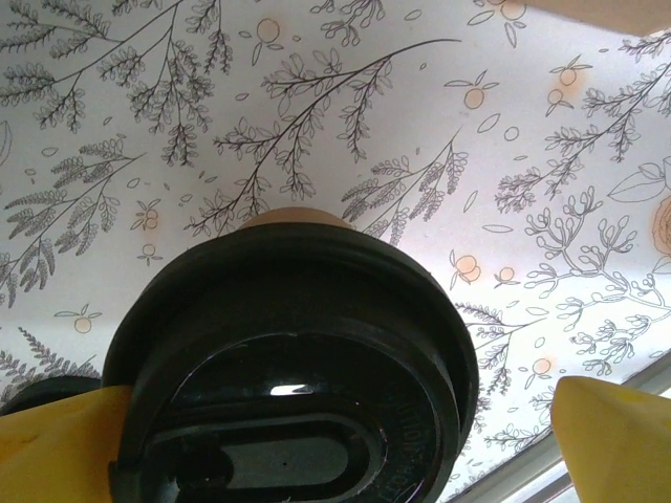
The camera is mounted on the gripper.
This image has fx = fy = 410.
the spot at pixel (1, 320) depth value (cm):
19.5
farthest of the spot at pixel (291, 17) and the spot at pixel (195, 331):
spot at pixel (291, 17)
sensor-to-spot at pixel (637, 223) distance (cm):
18.8
